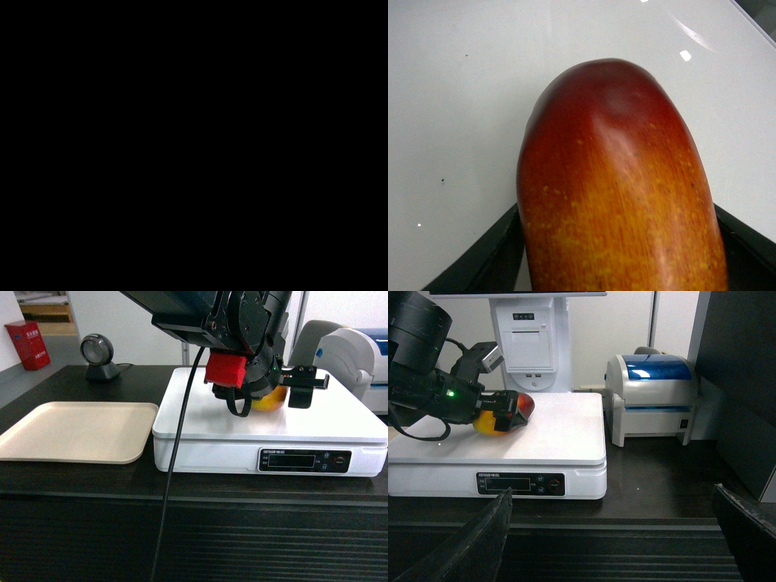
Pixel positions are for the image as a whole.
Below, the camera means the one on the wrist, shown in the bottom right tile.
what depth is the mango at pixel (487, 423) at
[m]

0.368 m

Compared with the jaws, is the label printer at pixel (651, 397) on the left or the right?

right

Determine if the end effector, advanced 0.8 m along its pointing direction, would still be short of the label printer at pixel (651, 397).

nope

